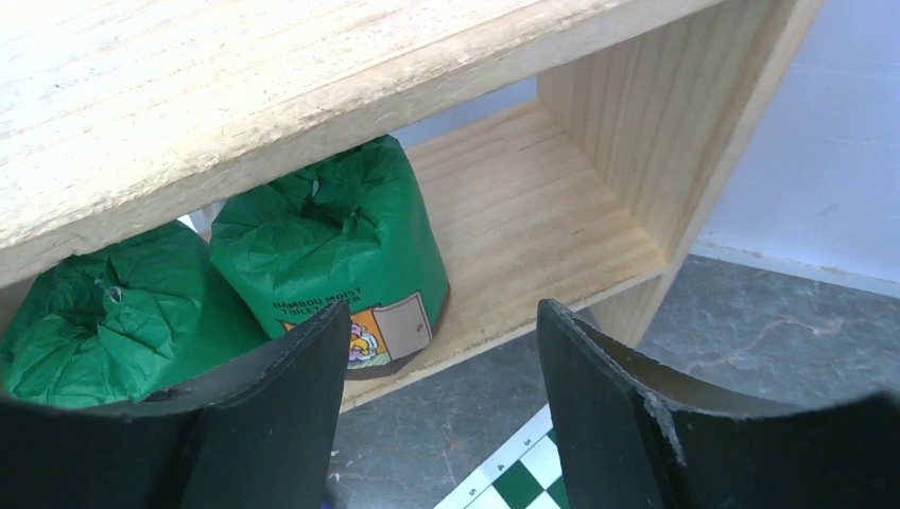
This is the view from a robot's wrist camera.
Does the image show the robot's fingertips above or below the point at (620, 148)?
Below
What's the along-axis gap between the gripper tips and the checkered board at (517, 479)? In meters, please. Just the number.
0.033
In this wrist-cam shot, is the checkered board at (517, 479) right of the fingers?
Yes
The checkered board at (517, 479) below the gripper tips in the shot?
Yes
